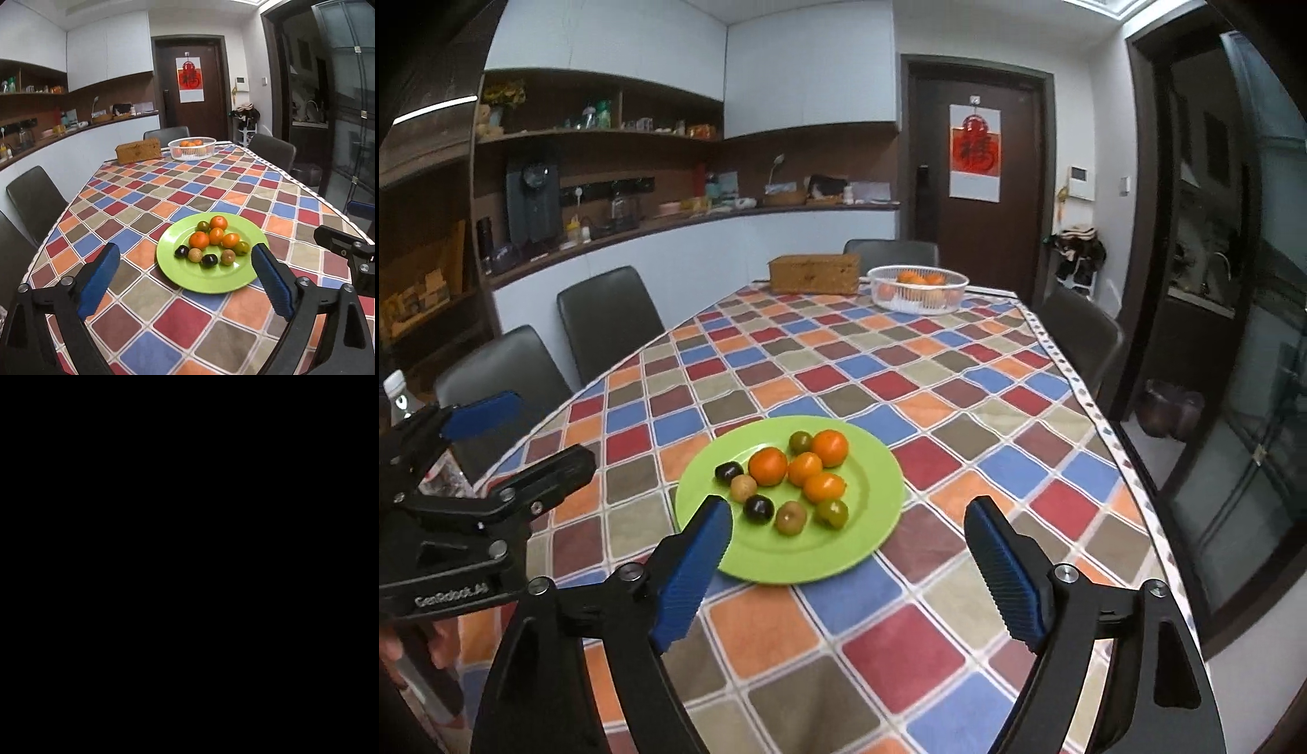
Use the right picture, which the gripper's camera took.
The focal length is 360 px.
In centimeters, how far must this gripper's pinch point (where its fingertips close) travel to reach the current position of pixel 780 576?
16.2

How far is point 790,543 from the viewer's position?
0.953 ft

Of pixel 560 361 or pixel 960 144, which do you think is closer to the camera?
pixel 560 361

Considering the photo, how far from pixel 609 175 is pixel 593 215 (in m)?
0.250

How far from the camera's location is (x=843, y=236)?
188.3 cm

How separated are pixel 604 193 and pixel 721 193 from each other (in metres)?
0.993

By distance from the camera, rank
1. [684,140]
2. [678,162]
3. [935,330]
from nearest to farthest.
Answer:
[935,330] → [684,140] → [678,162]

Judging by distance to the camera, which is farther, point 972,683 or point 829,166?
point 829,166

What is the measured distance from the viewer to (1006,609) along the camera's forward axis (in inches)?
3.13

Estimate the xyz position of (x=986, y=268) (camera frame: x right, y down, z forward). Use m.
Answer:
(0.947, -0.908, 2.225)

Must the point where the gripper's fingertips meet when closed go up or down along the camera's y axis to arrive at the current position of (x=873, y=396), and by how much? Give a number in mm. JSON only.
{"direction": "up", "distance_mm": 41}

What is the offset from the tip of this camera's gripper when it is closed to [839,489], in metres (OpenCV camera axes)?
(-0.009, 0.045, 0.191)

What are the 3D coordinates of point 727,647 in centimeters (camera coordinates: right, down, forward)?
(-8.9, 18.2, 20.6)

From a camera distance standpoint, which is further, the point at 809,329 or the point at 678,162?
the point at 678,162

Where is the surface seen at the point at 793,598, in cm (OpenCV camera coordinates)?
(-4.4, 15.6, 24.8)

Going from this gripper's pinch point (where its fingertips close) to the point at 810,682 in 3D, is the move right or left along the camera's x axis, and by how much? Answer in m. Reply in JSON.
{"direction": "left", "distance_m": 0.027}

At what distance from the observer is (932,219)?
7.022 feet

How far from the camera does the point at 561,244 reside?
1.042 m

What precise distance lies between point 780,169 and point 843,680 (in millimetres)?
2481

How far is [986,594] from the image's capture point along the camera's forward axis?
245 millimetres

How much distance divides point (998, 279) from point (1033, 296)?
0.922 ft

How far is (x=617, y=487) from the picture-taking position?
0.342m

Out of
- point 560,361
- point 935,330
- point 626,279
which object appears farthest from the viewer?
point 626,279

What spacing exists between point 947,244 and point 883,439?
7.192 ft

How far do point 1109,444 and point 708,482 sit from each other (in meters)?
0.503

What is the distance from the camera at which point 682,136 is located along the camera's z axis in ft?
4.631

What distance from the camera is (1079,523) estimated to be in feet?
0.969
